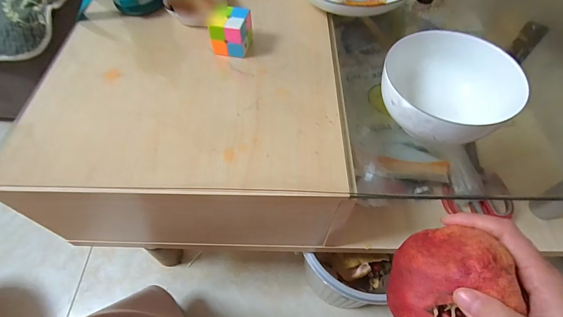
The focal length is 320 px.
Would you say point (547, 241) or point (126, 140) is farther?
point (547, 241)

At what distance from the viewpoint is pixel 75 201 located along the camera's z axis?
62.4 centimetres

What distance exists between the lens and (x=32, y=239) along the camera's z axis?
2.658 ft

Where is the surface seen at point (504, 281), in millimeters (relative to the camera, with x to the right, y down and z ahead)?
(138, 77, 205)

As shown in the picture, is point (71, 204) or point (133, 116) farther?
point (71, 204)

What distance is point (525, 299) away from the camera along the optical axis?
0.716 ft

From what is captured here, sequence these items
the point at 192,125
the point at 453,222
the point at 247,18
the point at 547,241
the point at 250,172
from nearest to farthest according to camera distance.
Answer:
the point at 453,222 → the point at 250,172 → the point at 192,125 → the point at 247,18 → the point at 547,241

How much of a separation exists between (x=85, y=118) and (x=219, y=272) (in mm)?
516

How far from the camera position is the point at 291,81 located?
1.441 ft

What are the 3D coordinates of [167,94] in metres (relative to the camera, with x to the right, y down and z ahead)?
(-0.160, -0.090, 0.433)

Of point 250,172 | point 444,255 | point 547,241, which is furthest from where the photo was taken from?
point 547,241

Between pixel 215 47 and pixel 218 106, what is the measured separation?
0.106 m

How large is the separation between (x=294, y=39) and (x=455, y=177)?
344 mm

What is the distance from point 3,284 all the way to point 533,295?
3.419 feet

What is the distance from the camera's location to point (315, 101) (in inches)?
16.63

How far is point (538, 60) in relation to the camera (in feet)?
4.612

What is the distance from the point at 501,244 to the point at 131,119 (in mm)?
415

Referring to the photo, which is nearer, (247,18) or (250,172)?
(250,172)

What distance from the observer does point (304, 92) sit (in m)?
0.429

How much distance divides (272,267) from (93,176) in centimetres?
52.6

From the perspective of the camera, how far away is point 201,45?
0.485 meters

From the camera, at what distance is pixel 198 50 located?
47.8 cm

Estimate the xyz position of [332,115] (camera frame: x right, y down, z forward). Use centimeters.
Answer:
(6.5, -5.5, 41.0)
